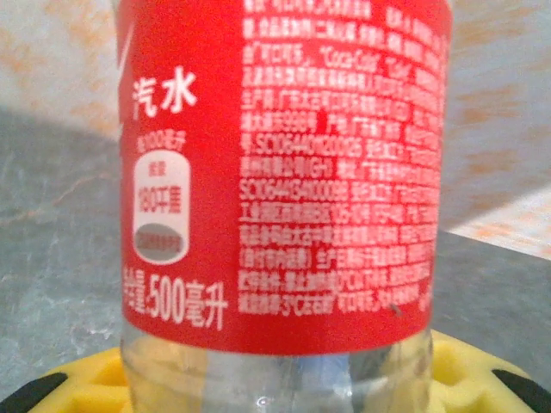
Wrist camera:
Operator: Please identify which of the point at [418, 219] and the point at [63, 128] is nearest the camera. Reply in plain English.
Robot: The point at [418, 219] and the point at [63, 128] differ in depth, and the closer of them is the point at [418, 219].
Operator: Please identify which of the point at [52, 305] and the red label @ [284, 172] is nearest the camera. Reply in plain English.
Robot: The point at [52, 305] and the red label @ [284, 172] differ in depth, and the closer of them is the red label @ [284, 172].
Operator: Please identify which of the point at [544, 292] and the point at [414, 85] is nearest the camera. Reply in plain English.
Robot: The point at [544, 292] and the point at [414, 85] differ in depth, and the closer of them is the point at [414, 85].
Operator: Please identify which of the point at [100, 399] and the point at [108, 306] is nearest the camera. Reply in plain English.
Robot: The point at [100, 399] and the point at [108, 306] differ in depth, and the closer of them is the point at [100, 399].
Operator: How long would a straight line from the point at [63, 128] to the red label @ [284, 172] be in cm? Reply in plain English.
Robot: From the point at [63, 128] to the red label @ [284, 172] it is 43.4 centimetres.
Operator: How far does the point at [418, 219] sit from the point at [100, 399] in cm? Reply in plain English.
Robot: The estimated distance from the point at [418, 219] to the point at [100, 399] is 6.5 centimetres.
